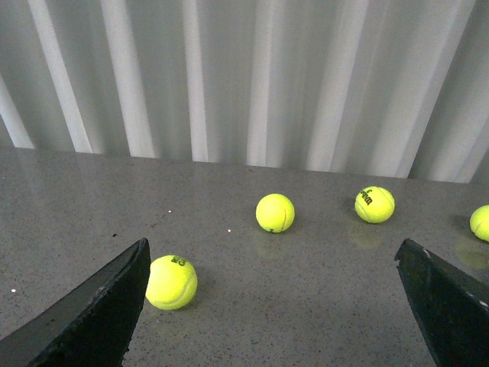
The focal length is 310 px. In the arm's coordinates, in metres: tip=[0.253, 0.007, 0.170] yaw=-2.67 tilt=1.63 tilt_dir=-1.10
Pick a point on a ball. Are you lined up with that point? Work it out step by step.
Ball: at (172, 283)
Going straight down, the gripper lands: below the picture
Offset right in the picture ≈ -0.087 m
Offset up in the picture ≈ 0.192 m
Picture right, in the arm's axes = (cos(yaw), sin(yaw)) = (cos(-2.67), sin(-2.67)) = (-0.891, -0.454)
Picture up, in the arm's axes = (-sin(yaw), cos(yaw)) = (0.454, -0.891)
Move = offset right × picture right + offset up × picture up = -0.087 × (-0.891, -0.454) + 0.192 × (0.454, -0.891) = (0.165, -0.132) m
New position = tip + move = (0.253, 0.007) + (0.165, -0.132) = (0.418, -0.125) m
Distance to move = √(0.165² + (-0.132)²) = 0.211 m
Lined up (within 0.02 m)? 0.211 ≥ 0.02, so no
